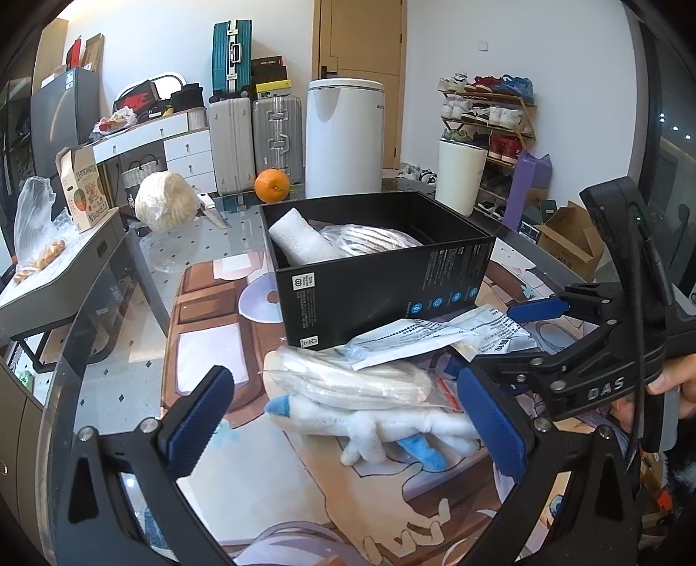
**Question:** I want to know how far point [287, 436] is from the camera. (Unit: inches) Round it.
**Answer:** 5

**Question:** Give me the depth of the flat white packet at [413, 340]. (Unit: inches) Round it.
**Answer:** 6

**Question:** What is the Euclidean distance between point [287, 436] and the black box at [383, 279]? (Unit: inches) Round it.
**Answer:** 5

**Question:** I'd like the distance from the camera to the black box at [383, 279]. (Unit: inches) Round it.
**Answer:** 7

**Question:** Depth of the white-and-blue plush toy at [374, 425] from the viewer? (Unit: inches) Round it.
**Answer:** 5

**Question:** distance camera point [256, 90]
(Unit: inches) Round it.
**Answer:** 56

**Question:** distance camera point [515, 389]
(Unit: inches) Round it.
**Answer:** 6

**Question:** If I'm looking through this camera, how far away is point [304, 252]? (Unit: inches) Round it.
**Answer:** 7

